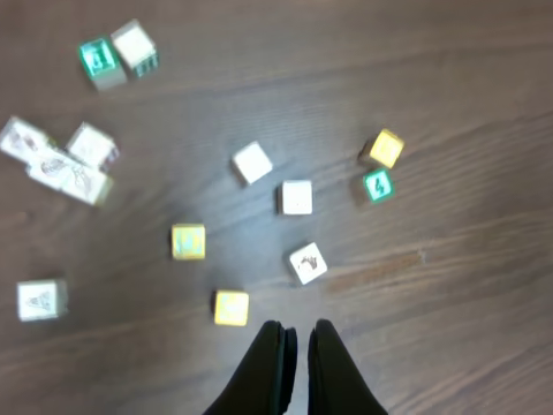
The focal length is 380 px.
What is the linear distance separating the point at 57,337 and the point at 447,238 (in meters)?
0.426

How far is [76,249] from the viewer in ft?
1.190

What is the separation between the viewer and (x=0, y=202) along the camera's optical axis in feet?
1.160

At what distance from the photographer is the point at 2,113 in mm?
358

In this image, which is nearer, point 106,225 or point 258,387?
point 258,387

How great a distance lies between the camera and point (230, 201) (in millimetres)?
393

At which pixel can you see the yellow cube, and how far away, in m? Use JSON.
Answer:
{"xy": [229, 306], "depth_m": 0.356}

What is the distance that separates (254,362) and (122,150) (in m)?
0.352

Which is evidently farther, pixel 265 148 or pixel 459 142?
pixel 459 142

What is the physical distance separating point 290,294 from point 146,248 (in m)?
0.155

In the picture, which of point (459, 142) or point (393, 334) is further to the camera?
point (459, 142)

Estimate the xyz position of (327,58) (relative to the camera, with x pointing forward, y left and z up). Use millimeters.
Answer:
(423, -59, 169)

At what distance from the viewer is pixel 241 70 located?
1.324ft

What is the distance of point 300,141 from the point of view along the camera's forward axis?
1.347 feet

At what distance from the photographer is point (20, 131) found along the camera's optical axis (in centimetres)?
33.2

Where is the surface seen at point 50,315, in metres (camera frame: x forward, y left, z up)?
(0.328, 0.196, -0.093)

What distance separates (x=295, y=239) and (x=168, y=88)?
8.07 inches

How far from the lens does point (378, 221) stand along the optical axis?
16.61 inches
